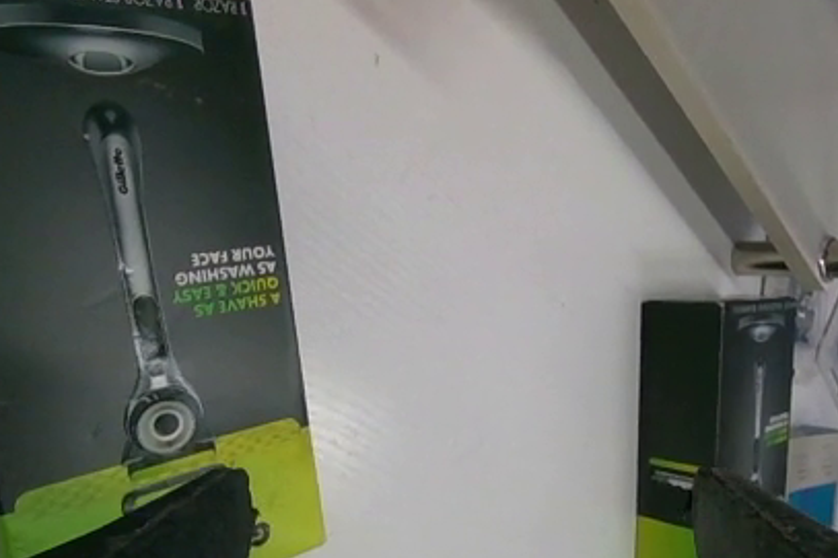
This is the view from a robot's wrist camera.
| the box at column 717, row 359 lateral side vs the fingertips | right |
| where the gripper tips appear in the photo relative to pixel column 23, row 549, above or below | above |
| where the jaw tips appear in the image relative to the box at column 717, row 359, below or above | below |
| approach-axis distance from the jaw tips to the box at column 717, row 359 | 22.4cm |
